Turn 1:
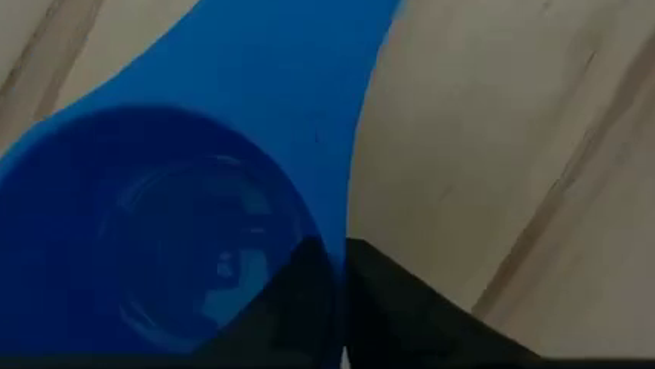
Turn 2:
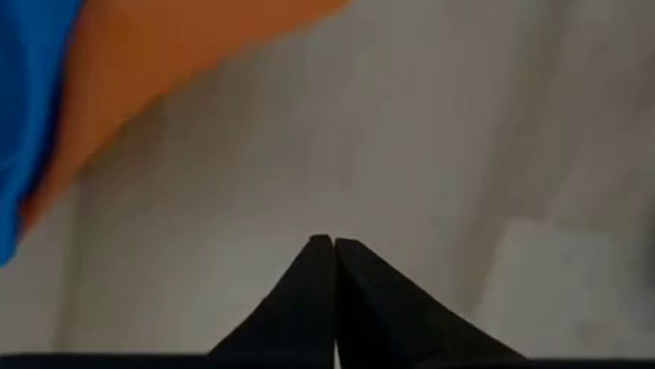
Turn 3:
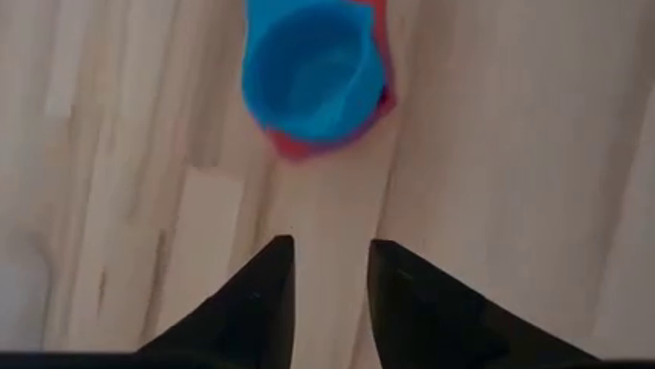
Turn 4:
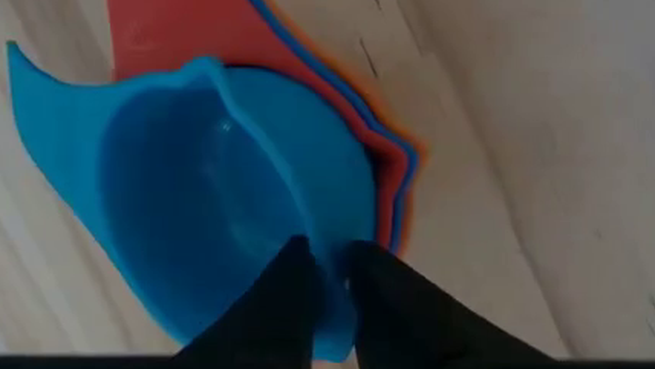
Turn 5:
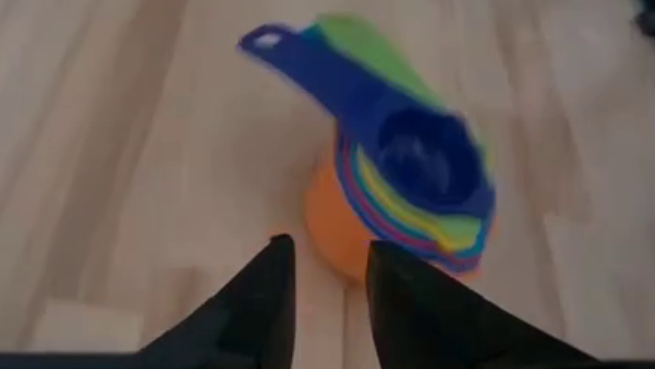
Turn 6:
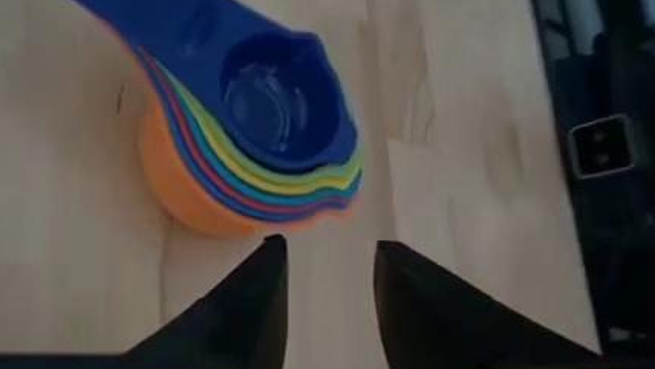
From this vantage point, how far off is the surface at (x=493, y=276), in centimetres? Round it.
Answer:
approximately 34 centimeters
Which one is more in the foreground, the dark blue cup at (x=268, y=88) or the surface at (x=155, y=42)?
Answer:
the surface at (x=155, y=42)
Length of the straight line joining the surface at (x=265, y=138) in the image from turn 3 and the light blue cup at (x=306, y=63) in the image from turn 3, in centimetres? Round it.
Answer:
approximately 8 centimeters
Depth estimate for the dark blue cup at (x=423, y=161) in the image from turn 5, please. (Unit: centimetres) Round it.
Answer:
approximately 23 centimeters
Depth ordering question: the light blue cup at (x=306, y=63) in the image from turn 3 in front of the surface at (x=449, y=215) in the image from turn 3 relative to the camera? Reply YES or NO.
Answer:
YES
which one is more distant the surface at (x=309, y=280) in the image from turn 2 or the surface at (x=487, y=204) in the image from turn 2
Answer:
the surface at (x=487, y=204) in the image from turn 2
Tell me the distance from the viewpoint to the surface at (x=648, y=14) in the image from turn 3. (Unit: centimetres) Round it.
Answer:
approximately 30 centimeters
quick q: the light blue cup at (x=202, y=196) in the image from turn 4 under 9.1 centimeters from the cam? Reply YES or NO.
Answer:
NO
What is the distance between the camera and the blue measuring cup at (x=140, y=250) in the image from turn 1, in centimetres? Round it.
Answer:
approximately 13 centimeters
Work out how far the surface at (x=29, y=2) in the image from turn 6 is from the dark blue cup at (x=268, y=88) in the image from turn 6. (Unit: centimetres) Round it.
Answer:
approximately 11 centimeters
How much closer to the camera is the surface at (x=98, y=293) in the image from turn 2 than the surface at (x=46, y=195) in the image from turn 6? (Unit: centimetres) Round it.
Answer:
4 centimeters
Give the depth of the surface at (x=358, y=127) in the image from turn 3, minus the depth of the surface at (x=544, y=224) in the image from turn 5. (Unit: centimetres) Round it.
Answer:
-6 centimeters
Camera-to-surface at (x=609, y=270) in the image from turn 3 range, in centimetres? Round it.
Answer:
approximately 31 centimeters
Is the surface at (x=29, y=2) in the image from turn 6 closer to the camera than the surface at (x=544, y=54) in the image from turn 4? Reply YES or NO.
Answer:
NO
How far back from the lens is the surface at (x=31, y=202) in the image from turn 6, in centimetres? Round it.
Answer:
approximately 18 centimeters
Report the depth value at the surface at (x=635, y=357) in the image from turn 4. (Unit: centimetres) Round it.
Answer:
approximately 18 centimeters
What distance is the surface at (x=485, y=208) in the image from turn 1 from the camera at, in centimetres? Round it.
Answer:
approximately 14 centimeters
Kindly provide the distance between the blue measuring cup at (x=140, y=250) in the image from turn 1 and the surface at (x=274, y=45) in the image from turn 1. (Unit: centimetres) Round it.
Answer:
approximately 7 centimeters
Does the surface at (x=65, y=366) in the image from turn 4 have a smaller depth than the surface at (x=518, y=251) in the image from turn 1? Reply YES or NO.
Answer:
YES
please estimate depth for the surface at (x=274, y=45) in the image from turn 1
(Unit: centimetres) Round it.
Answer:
approximately 10 centimeters
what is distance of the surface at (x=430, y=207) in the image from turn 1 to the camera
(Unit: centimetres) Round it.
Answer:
approximately 14 centimeters
